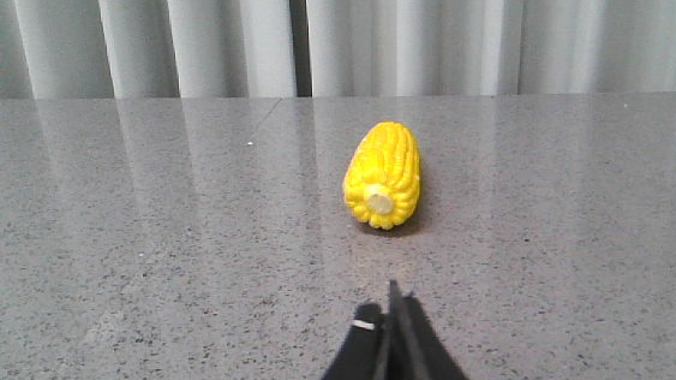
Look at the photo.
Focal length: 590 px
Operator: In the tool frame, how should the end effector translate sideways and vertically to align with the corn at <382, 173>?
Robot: 0.4 cm left / 5.6 cm down
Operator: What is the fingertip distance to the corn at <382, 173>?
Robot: 26.6 cm
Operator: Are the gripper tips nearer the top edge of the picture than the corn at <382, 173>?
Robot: no
